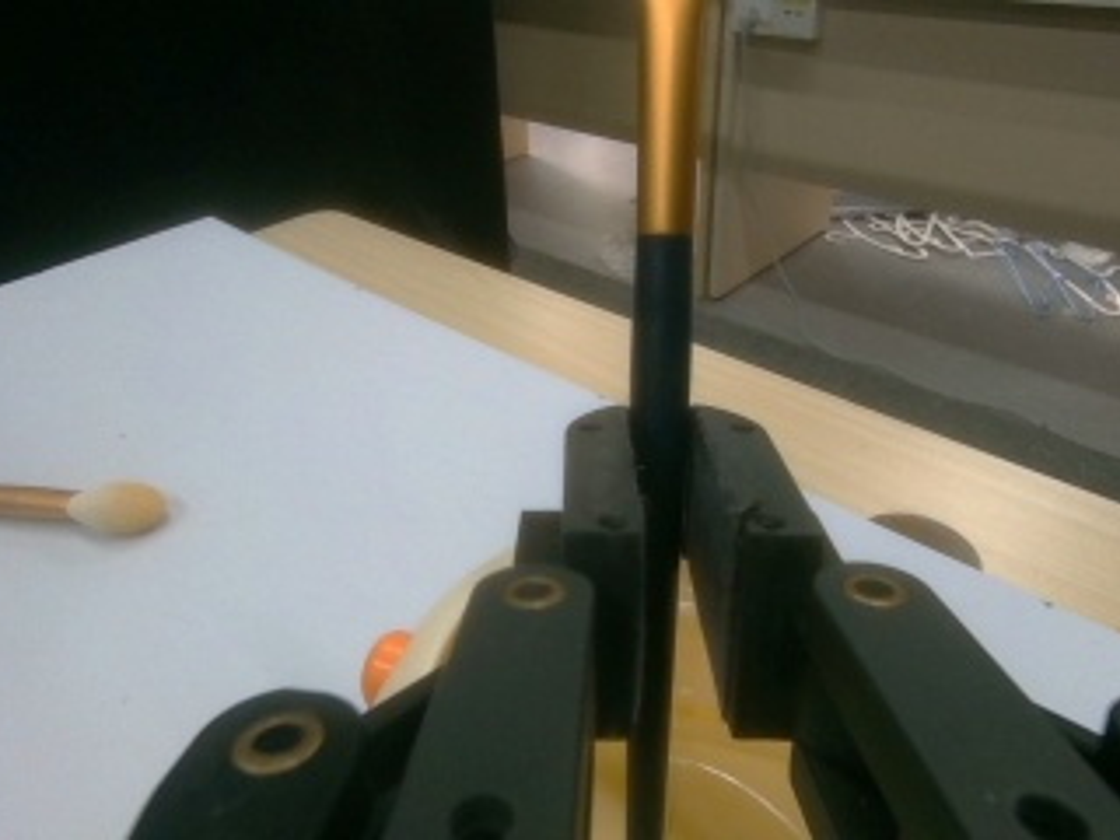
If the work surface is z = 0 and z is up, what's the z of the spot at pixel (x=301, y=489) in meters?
around 0.000 metres
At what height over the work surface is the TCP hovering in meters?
around 0.140 metres
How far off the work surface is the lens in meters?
around 0.211 metres
